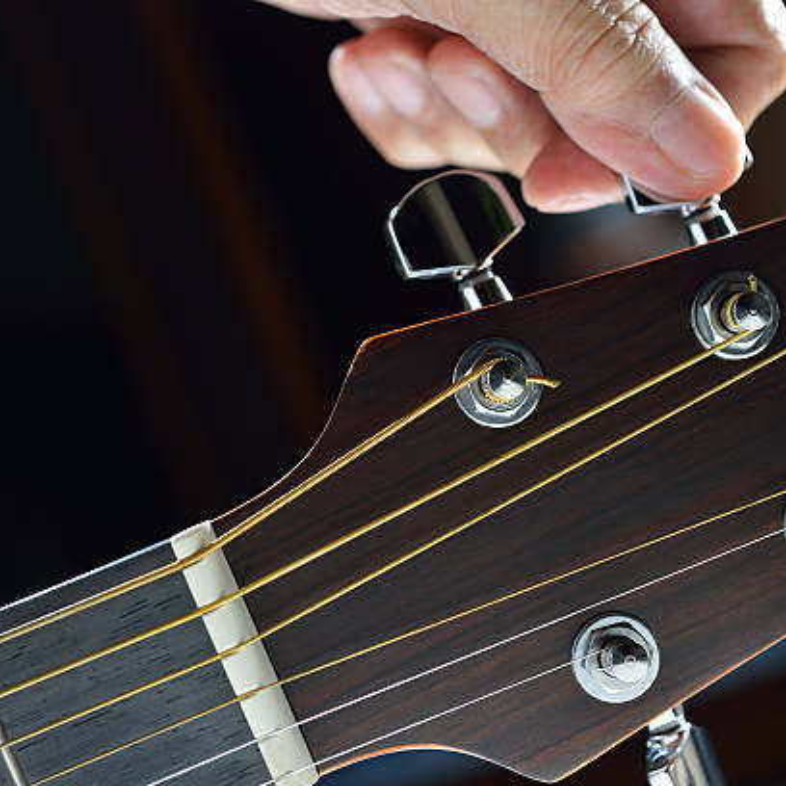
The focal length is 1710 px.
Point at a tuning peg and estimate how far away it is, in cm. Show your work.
Location: (455, 234)
Edges: (411, 189), (511, 299)
Size in the image = √((511 − 411)² + (299 − 189)²) = 149 px
True size ≈ 2.4 cm
Distance = focal length × true size / size in the image = 1710 × 2.4 / 149 = 27.5 cm
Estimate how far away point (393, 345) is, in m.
0.27
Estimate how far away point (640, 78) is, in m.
0.30
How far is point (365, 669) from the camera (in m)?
0.28
